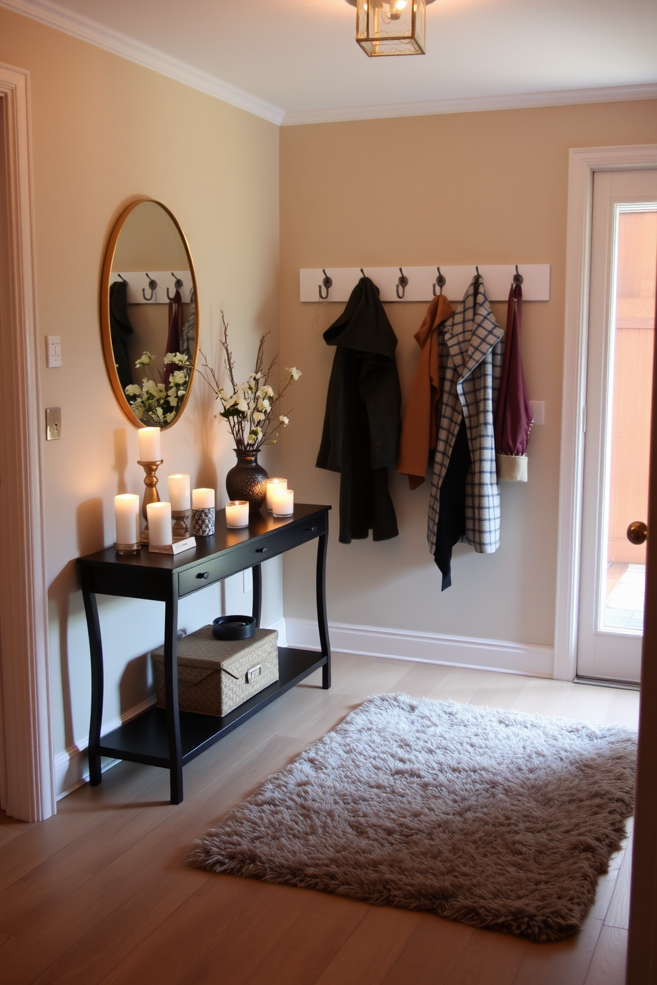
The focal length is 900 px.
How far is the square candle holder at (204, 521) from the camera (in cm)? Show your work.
Opposite edges: (203, 508), (203, 536)
Physical size ≈ 9.7 cm
Apparent size = 536 - 508 = 28 px
Depth = focal length × physical size / apparent size = 900 × 9.7 / 28 = 311.8 cm
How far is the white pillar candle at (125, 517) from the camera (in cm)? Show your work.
Opposite edges: (127, 493), (126, 544)
Physical size ≈ 16.2 cm
Apparent size = √((127 - 126)² + (544 - 493)²) = 51 px
Depth = focal length × physical size / apparent size = 900 × 16.2 / 51 = 285.9 cm
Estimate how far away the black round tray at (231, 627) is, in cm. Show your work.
Opposite edges: (212, 627), (255, 627)
Physical size ≈ 15.9 cm
Apparent size = 255 - 212 = 43 px
Depth = focal length × physical size / apparent size = 900 × 15.9 / 43 = 332.8 cm
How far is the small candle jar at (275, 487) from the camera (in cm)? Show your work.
Opposite edges: (272, 477), (271, 511)
Physical size ≈ 13.0 cm
Apparent size = √((272 - 271)² + (511 - 477)²) = 34 px
Depth = focal length × physical size / apparent size = 900 × 13.0 / 34 = 344.1 cm
